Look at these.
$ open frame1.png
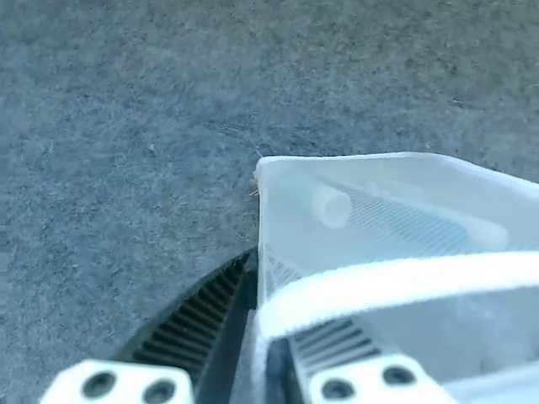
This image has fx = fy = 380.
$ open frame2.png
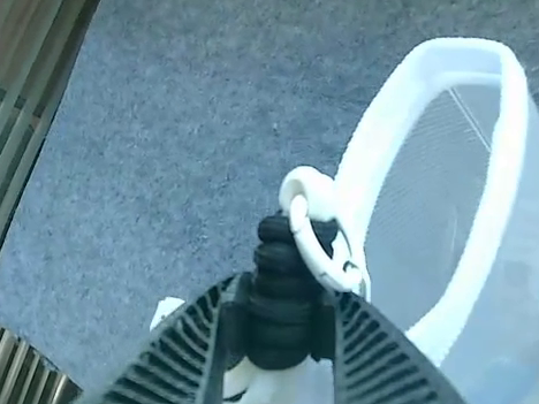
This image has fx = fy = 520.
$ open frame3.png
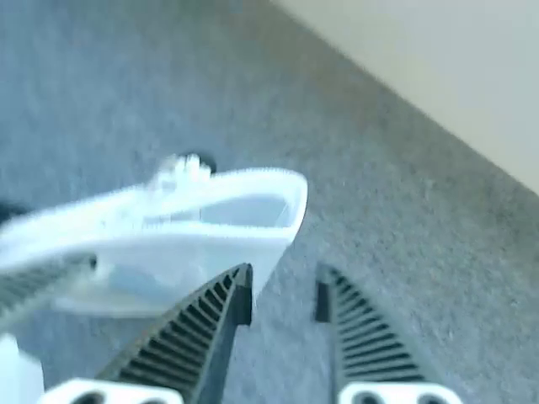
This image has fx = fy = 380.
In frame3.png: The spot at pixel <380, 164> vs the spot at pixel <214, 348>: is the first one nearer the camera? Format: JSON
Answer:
{"value": false}
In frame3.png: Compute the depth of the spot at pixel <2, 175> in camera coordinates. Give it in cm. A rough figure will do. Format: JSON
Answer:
{"value_cm": 38}
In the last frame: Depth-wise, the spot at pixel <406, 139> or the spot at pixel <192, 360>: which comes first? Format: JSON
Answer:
{"value": "spot at pixel <192, 360>"}
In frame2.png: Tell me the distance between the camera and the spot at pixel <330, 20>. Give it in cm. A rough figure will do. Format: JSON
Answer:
{"value_cm": 41}
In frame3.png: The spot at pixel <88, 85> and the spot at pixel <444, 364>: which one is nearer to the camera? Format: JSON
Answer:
{"value": "spot at pixel <444, 364>"}
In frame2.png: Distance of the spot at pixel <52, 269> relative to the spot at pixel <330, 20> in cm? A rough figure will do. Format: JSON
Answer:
{"value_cm": 37}
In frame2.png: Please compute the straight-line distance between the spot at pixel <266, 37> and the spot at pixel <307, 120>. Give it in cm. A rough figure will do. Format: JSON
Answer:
{"value_cm": 9}
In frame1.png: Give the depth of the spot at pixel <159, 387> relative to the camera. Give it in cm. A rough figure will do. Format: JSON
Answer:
{"value_cm": 7}
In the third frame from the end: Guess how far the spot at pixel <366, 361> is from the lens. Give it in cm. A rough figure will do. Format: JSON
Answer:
{"value_cm": 8}
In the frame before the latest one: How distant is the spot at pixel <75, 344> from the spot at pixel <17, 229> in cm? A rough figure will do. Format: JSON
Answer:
{"value_cm": 17}
